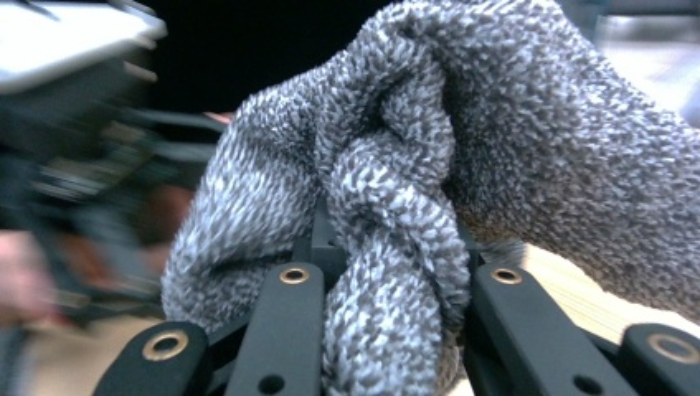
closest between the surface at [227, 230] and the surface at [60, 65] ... The surface at [227, 230]
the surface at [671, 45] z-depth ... 2317 millimetres
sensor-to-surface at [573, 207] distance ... 86 millimetres
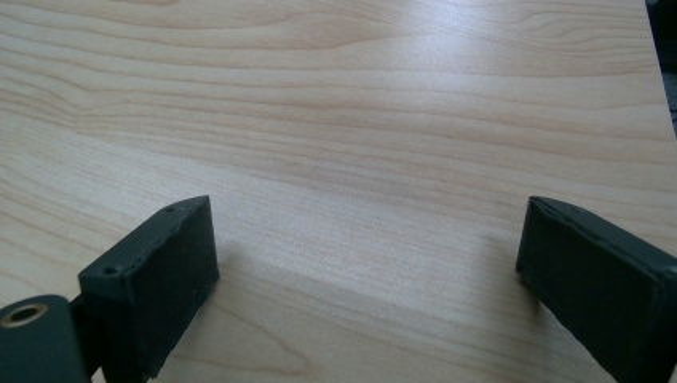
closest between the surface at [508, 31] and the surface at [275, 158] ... The surface at [275, 158]
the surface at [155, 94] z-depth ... 131 millimetres
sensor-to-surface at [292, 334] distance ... 92 millimetres
